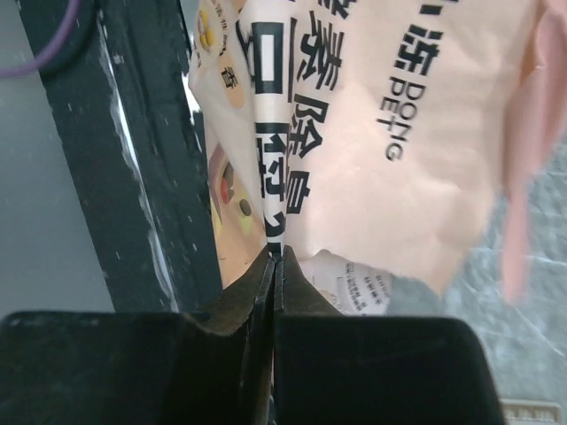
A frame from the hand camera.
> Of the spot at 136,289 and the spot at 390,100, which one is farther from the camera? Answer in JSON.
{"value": "spot at 136,289"}
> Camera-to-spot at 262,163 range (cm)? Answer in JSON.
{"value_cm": 12.1}
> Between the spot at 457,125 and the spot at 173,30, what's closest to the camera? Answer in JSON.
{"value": "spot at 457,125"}
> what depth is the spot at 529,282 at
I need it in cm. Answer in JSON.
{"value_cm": 30.4}
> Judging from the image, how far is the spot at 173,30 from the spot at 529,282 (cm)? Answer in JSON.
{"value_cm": 36.5}
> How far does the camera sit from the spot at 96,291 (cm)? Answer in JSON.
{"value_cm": 29.6}
